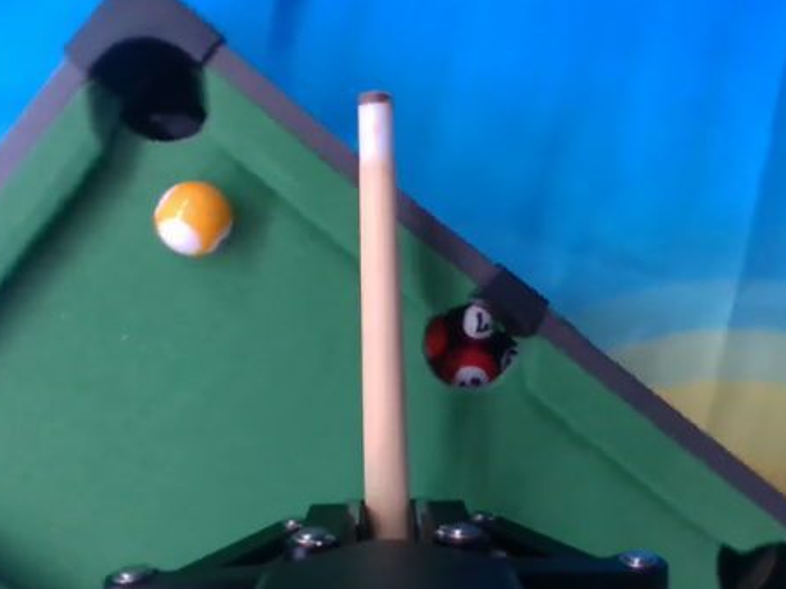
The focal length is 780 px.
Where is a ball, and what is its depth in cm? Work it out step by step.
Location: (194, 216)
Edges: (167, 192), (220, 245)
Size in pixels = sqrt((220 - 167)**2 + (245 - 192)**2) = 75 px
True size ~ 2.4 cm
Depth = focal length * true size / size in pixels = 780 * 2.4 / 75 = 25.0 cm
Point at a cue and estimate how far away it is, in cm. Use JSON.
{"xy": [382, 306], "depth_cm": 17.6}
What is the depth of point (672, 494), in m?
0.286
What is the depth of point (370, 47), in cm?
31.3
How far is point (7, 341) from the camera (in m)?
0.283
